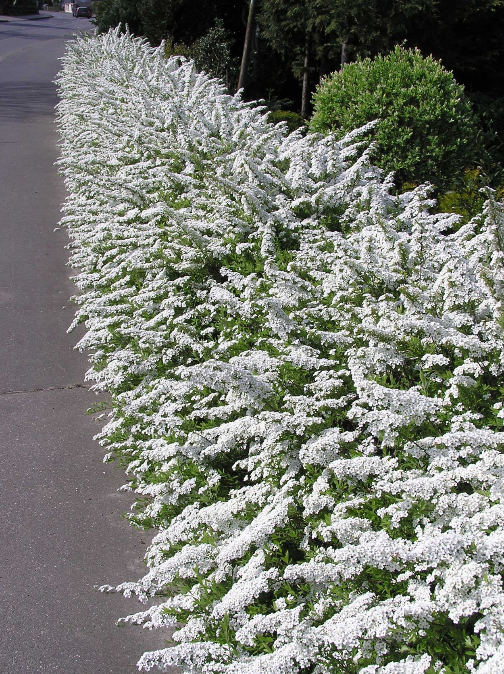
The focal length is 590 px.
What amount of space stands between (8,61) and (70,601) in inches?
1148

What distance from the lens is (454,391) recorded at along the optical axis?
2.92 metres

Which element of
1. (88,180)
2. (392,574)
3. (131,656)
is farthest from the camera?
(88,180)

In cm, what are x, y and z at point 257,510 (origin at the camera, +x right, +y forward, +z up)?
(3, 304, -90)

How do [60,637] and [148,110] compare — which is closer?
[60,637]

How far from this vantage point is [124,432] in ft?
14.0

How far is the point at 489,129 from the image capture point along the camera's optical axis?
8.89 metres

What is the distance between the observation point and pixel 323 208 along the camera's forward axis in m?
5.68

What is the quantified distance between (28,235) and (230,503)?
7.03 metres

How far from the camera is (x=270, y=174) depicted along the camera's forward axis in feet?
20.6

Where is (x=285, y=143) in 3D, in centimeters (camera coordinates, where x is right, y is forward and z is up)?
(40, 696, 230)

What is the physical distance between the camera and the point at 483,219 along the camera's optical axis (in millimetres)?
4598

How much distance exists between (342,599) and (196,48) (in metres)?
15.5

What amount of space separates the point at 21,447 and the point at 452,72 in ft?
21.2

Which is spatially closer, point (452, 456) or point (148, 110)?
point (452, 456)

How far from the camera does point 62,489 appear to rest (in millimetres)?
4090

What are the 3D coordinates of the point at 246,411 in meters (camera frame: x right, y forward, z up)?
(-0.03, 3.55, -0.45)

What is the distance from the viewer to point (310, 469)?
2.93m

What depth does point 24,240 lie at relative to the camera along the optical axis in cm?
857

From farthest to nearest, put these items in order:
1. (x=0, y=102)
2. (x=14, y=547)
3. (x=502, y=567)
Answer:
(x=0, y=102)
(x=14, y=547)
(x=502, y=567)

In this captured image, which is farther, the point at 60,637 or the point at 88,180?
the point at 88,180

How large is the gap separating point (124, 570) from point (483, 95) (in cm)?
1096

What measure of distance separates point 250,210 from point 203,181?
1517 millimetres
